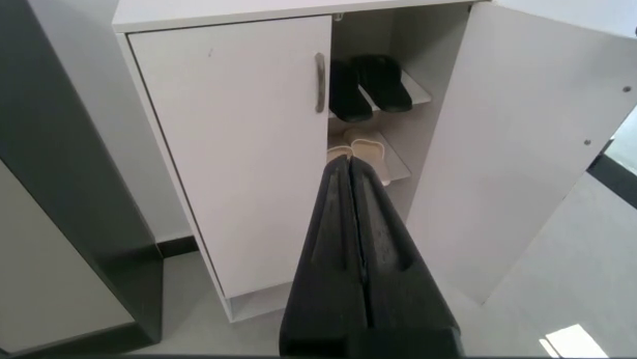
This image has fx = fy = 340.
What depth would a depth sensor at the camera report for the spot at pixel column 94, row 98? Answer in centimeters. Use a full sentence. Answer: The camera sees the spot at pixel column 94, row 98 at a depth of 64.5 cm.
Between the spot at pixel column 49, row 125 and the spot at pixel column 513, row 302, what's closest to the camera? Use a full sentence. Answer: Comparing the spot at pixel column 49, row 125 with the spot at pixel column 513, row 302, the nearer to the camera is the spot at pixel column 49, row 125.
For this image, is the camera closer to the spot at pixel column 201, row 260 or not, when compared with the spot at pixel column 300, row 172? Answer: No.
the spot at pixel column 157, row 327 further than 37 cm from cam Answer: Yes.
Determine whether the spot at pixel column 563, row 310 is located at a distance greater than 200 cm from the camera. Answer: No.
